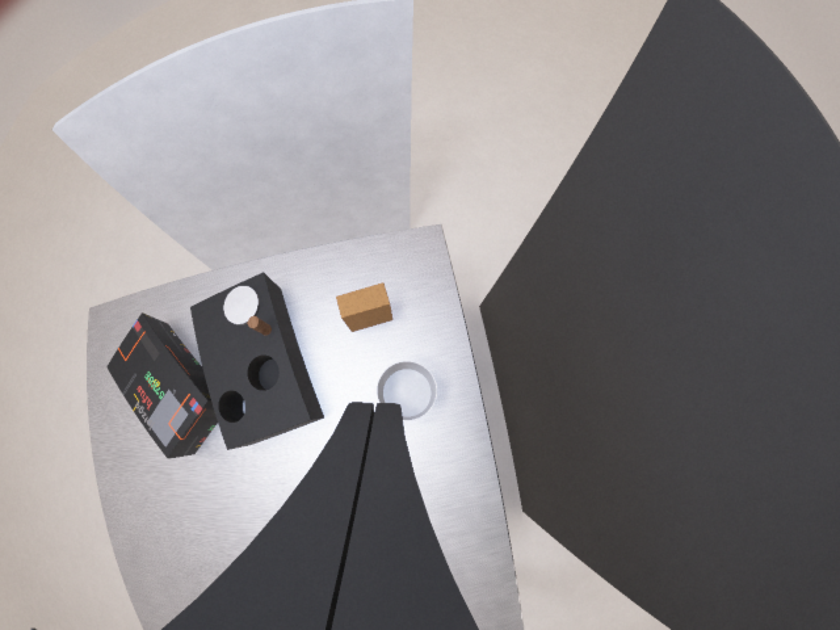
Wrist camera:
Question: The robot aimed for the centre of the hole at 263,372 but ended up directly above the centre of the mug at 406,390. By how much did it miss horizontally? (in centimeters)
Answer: 18.7

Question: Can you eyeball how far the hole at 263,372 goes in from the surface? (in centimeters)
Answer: 3.8

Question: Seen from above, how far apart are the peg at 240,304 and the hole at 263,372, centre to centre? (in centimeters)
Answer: 9.8

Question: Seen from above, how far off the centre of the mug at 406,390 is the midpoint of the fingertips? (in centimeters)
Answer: 2.0

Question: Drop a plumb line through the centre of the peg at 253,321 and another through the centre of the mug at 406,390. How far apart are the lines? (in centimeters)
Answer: 20.1

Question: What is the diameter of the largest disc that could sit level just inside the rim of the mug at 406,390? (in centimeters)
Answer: 7.1

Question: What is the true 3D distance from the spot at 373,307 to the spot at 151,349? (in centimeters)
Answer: 35.1

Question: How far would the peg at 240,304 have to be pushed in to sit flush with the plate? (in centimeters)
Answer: 0.7

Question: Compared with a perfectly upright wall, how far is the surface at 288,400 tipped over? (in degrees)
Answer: 90

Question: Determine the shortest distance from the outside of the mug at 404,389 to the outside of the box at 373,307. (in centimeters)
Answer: 7.1

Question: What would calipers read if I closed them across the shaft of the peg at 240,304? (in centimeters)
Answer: 5.4

